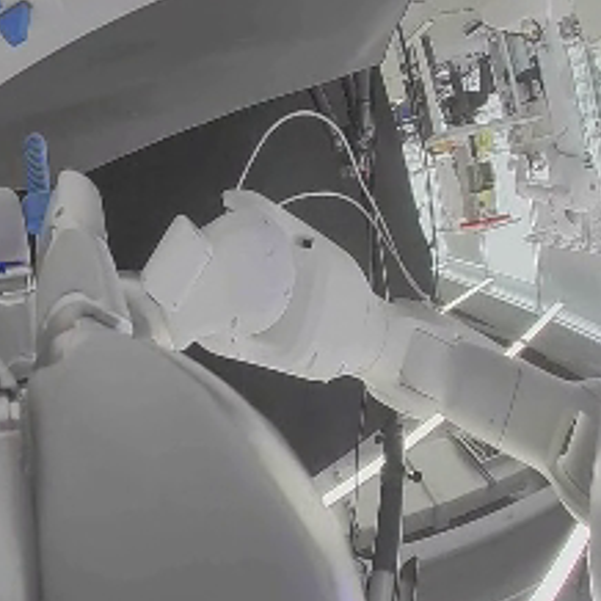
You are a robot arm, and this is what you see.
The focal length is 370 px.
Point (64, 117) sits 0.355 m from the camera.
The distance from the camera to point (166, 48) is 0.320 m.
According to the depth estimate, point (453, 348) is 0.479 m from the camera.
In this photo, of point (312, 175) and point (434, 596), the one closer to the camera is point (312, 175).
